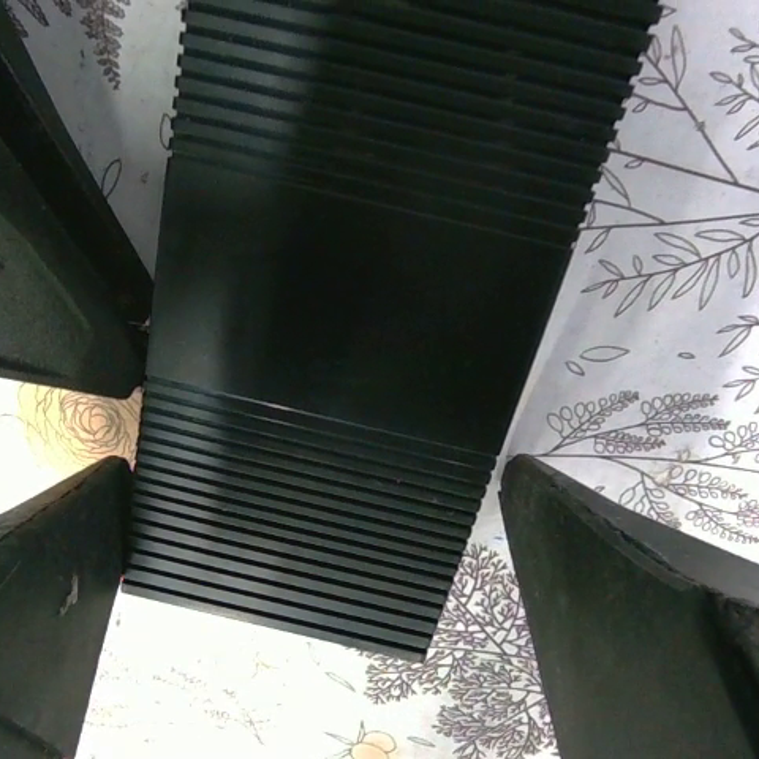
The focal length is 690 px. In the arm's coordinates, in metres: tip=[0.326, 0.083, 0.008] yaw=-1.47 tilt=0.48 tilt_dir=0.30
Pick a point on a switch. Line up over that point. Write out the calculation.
Switch: pixel (356, 317)
Going straight down, the gripper lands at: (317, 471)
Offset right in the image: about 0.009 m
Offset up in the image: about 0.042 m
Image right, in the arm's axes = (cos(yaw), sin(yaw)) = (cos(-1.47), sin(-1.47)) = (0.101, -0.995)
Image up, in the arm's axes = (-sin(yaw), cos(yaw)) = (0.995, 0.101)
Move = offset right * image right + offset up * image up = 0.009 * (0.101, -0.995) + 0.042 * (0.995, 0.101) = (0.043, -0.005) m
Target = tip + move = (0.326, 0.083) + (0.043, -0.005) = (0.369, 0.078) m
Length of the move = sqrt(0.043^2 + (-0.005)^2) = 0.043 m
Lined up before the move (within 0.02 m)? 0.043 >= 0.02, so no
